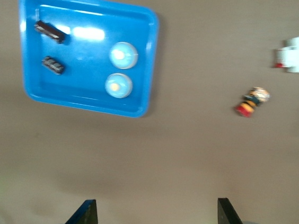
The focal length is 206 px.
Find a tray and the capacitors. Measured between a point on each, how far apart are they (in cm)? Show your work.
Tray: pixel (143, 109), depth ≈ 53.5 cm
Capacitors: pixel (51, 30), depth ≈ 50.2 cm
Gap across the image ≈ 29.7 cm
Depth gap = 53.5 − 50.2 = 3.3 cm
Distance = √(gap across the image² + depth gap²) = √(29.7² + 3.3²) = 29.9 cm
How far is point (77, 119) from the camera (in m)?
0.59
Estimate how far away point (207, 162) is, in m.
0.60
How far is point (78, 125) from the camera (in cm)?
59.7
